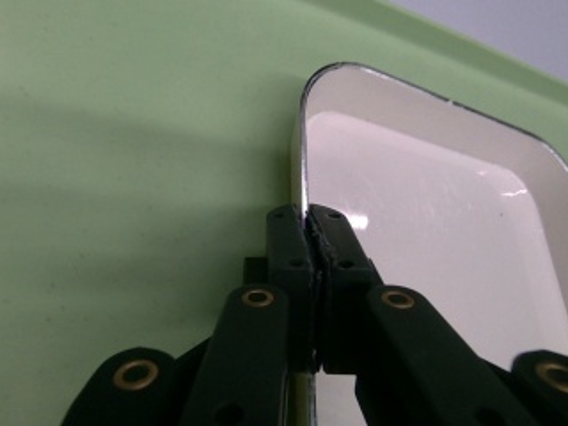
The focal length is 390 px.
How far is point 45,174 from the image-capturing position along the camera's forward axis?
9.7 centimetres

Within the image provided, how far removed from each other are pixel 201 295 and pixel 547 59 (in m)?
0.337

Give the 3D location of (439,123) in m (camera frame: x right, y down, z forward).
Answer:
(0.067, -0.039, 0.167)

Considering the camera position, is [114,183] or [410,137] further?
[410,137]

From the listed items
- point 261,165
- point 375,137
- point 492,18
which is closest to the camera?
point 261,165

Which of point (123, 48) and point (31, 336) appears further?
point (123, 48)

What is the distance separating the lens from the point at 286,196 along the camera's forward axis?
13.2 cm

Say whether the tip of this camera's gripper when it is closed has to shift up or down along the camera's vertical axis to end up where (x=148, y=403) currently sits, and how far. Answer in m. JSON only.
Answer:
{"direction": "down", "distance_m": 0.018}

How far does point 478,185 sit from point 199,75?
134 millimetres

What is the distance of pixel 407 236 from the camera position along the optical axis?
147 mm

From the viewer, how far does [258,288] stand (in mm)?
72

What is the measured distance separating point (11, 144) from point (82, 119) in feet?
0.063

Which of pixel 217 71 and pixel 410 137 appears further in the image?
pixel 410 137

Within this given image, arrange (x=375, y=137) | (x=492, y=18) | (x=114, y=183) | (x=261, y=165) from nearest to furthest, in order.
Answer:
(x=114, y=183), (x=261, y=165), (x=375, y=137), (x=492, y=18)

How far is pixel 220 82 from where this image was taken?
0.446ft

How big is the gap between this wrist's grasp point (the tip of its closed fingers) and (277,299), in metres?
0.046

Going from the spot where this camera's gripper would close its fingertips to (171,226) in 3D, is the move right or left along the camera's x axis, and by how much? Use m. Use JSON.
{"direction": "left", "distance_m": 0.037}

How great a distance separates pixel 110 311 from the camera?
9.3 cm

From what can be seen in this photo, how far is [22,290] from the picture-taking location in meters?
0.085

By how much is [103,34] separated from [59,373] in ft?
0.330

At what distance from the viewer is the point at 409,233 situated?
0.149 meters

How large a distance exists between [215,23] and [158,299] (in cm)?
10.5

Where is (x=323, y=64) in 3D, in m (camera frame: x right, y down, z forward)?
(0.017, -0.064, 0.166)

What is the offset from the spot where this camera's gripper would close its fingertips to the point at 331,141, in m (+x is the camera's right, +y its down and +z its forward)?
(0.012, -0.034, 0.032)

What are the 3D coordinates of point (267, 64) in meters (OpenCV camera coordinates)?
(-0.007, -0.058, 0.150)

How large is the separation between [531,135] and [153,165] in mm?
167

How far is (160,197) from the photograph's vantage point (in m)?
0.110
